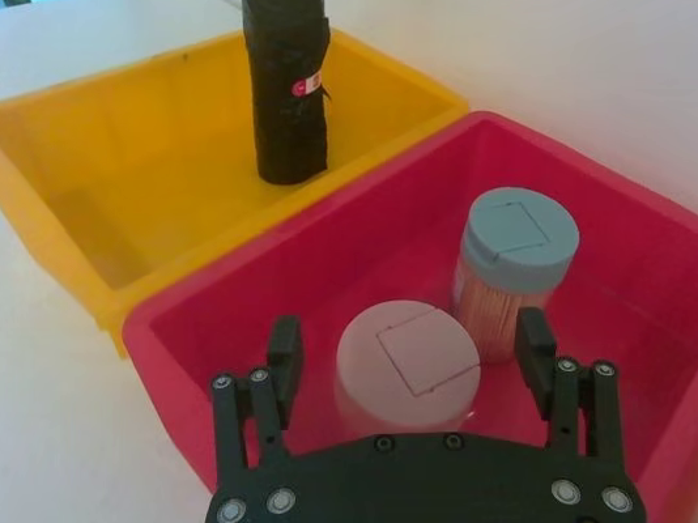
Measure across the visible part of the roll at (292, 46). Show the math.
Actual size ≈ 4.6 cm
Opposite edges: (247, 50), (328, 44)
Size in the image = √((328 − 247)² + (50 − 44)²) = 81 px
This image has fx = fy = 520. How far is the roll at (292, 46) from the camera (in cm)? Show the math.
Depth = focal length × actual size / size in the image = 520 × 4.6 / 81 = 29.5 cm
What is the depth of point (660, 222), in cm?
27.5
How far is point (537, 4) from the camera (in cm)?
33.1
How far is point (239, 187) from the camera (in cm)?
35.3
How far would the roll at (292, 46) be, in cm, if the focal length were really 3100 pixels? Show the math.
Depth = focal length × actual size / size in the image = 3100 × 4.6 / 81 = 176.0 cm
